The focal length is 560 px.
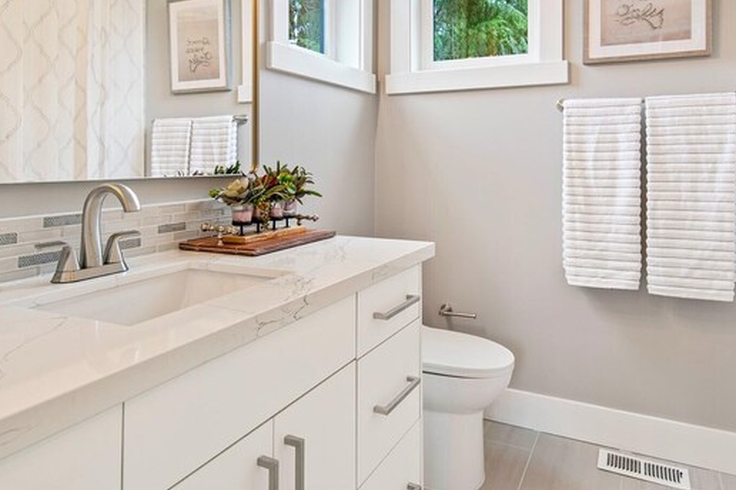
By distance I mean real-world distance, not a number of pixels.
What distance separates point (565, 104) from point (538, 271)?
2.14ft

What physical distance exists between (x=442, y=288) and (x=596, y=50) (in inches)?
43.8

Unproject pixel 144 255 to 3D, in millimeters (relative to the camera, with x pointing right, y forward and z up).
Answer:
(-543, 1357, -26)

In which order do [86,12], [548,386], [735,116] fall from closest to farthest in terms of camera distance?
[86,12]
[735,116]
[548,386]

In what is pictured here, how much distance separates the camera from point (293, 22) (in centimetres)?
202

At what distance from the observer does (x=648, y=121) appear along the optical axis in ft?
6.44

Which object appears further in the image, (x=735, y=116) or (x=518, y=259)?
(x=518, y=259)

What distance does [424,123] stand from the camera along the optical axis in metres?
2.41

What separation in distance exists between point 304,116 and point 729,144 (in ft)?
4.69

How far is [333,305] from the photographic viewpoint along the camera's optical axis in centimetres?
106

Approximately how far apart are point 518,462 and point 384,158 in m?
1.37

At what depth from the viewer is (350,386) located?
1.12 metres

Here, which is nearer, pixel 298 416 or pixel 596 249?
pixel 298 416

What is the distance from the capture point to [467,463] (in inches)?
73.7

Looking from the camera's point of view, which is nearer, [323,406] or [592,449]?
[323,406]

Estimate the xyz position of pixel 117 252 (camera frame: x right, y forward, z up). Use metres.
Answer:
(-0.53, 1.17, -0.02)

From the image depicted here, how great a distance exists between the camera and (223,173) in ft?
5.39

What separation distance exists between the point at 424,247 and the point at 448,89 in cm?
109

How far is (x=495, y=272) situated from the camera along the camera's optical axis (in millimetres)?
2331

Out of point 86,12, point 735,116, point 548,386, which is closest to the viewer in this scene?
point 86,12

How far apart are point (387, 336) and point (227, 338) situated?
59cm

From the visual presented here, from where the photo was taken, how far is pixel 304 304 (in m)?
0.94

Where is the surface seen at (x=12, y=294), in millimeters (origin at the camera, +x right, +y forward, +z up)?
(-617, 968, -85)
